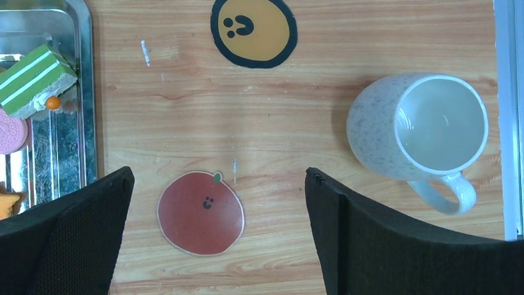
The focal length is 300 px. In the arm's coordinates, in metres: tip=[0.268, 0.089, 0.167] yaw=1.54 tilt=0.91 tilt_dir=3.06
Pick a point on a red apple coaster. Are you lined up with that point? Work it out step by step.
Red apple coaster: at (200, 207)
Going straight down, the gripper lands at: (215, 163)
Offset right in the picture: about -0.015 m
Offset up in the picture: about -0.044 m
Picture right, in the arm's axes = (cos(yaw), sin(yaw)) = (cos(1.54), sin(1.54)) = (0.031, 1.000)
Picture up, in the arm's axes = (-sin(yaw), cos(yaw)) = (-1.000, 0.031)
Move = offset right * picture right + offset up * picture up = -0.015 * (0.031, 1.000) + (-0.044) * (-1.000, 0.031) = (0.044, -0.016) m
New position = tip + move = (0.268, 0.089) + (0.044, -0.016) = (0.312, 0.073) m
Distance to move = sqrt(0.044^2 + (-0.016)^2) = 0.047 m
Lined up (within 0.02 m)? 0.047 >= 0.02, so no
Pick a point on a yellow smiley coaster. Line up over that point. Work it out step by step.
Yellow smiley coaster: at (253, 23)
Going straight down, the gripper lands at: (215, 163)
Offset right in the picture: about 0.039 m
Offset up in the picture: about 0.141 m
Picture right, in the arm's axes = (cos(yaw), sin(yaw)) = (cos(1.54), sin(1.54)) = (0.031, 1.000)
Picture up, in the arm's axes = (-sin(yaw), cos(yaw)) = (-1.000, 0.031)
Move = offset right * picture right + offset up * picture up = 0.039 * (0.031, 1.000) + 0.141 * (-1.000, 0.031) = (-0.140, 0.043) m
New position = tip + move = (0.268, 0.089) + (-0.140, 0.043) = (0.128, 0.132) m
Distance to move = sqrt((-0.140)^2 + 0.043^2) = 0.146 m
Lined up already (within 0.02 m)? 0.146 >= 0.02, so no
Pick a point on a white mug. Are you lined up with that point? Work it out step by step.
White mug: at (418, 117)
Going straight down, the gripper lands at: (215, 163)
Offset right in the picture: about 0.200 m
Offset up in the picture: about 0.045 m
Picture right, in the arm's axes = (cos(yaw), sin(yaw)) = (cos(1.54), sin(1.54)) = (0.031, 1.000)
Picture up, in the arm's axes = (-sin(yaw), cos(yaw)) = (-1.000, 0.031)
Move = offset right * picture right + offset up * picture up = 0.200 * (0.031, 1.000) + 0.045 * (-1.000, 0.031) = (-0.039, 0.201) m
New position = tip + move = (0.268, 0.089) + (-0.039, 0.201) = (0.229, 0.290) m
Distance to move = sqrt((-0.039)^2 + 0.201^2) = 0.205 m
Lined up (within 0.02 m)? 0.205 >= 0.02, so no
